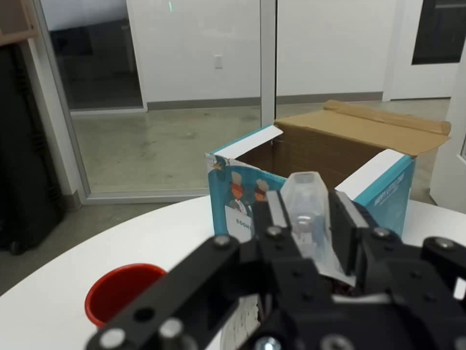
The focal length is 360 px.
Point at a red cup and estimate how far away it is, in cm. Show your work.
Position in the image: (123, 283)
Edge pixels: (86, 315), (147, 264)
Size in pixels = sqrt((147 - 86)^2 + (315 - 264)^2) = 80 px
Actual size ≈ 8.4 cm
Distance from the camera = focal length * actual size / size in pixels = 360 * 8.4 / 80 = 37.8 cm
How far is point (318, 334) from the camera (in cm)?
7.5
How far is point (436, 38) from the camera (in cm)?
325.3
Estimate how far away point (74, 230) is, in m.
2.004
